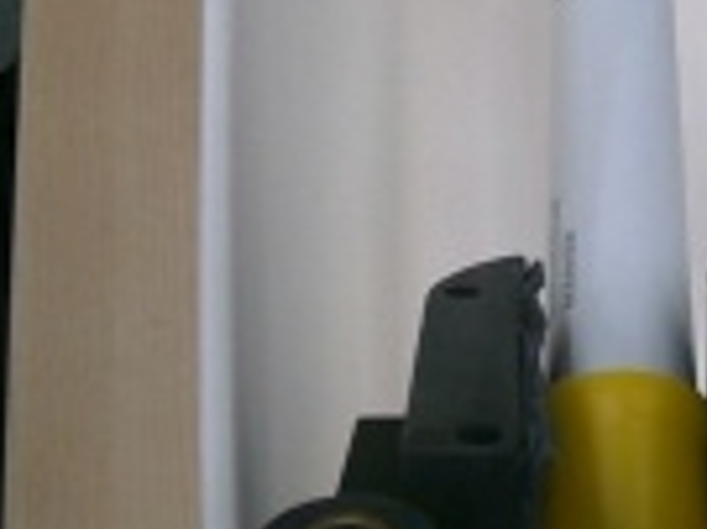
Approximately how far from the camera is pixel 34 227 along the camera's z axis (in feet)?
0.850

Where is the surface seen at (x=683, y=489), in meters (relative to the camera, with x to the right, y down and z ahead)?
(0.026, 0.018, 0.086)

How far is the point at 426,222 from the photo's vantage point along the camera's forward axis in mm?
227

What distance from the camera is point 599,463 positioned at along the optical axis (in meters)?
0.088

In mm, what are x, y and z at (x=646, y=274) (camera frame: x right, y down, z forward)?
(26, 1, 96)

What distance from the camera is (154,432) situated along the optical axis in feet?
0.776

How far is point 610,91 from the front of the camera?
0.114 metres

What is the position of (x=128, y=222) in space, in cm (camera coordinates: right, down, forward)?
(-4.7, -0.9, 25.6)

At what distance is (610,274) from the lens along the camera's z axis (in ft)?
0.317

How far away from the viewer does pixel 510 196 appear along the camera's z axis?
0.775 ft

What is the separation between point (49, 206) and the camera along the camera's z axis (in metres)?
0.260

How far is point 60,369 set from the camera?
245 mm
